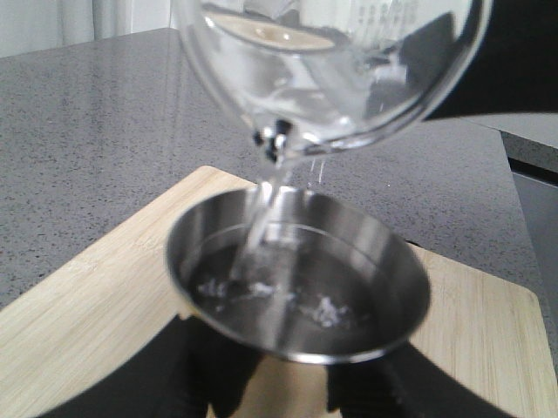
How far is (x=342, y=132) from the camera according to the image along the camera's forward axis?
0.087 m

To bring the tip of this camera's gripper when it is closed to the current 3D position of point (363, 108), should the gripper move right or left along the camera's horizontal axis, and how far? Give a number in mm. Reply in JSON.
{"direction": "right", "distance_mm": 17}

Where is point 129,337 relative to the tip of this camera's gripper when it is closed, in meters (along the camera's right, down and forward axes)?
(-0.073, 0.038, 0.095)

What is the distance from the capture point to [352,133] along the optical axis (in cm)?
8.7

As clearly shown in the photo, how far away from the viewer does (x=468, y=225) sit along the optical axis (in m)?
0.420

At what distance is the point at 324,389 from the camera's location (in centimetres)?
6.6

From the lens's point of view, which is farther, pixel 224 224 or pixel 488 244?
pixel 488 244

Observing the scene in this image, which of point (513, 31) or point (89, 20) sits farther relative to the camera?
point (89, 20)

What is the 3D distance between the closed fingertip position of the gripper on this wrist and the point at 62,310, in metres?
0.148

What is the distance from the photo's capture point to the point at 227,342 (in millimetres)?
61

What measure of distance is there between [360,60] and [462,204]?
0.416 metres

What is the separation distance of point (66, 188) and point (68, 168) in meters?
0.030

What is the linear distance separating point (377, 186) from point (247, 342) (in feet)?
1.324

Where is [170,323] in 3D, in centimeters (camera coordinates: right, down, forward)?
(-2.2, 2.7, 8.8)

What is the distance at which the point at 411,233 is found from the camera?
38.4 centimetres

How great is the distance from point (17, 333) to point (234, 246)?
0.519 feet

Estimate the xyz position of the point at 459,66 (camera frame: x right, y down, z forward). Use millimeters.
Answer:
(34, -24, 83)

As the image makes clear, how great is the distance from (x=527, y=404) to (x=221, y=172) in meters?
0.260

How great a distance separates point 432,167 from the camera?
525 mm

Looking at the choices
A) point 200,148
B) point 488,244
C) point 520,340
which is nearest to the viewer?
point 520,340

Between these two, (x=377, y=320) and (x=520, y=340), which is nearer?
(x=377, y=320)

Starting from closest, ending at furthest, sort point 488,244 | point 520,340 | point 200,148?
point 520,340, point 488,244, point 200,148

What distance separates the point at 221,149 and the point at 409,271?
0.374 meters

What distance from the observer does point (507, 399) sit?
230 millimetres

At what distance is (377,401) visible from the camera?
0.255 ft

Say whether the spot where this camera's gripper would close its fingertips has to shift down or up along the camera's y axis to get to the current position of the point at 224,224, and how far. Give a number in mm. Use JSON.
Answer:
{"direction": "up", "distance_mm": 26}

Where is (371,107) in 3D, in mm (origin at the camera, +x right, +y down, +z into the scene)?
(19, -17, 87)
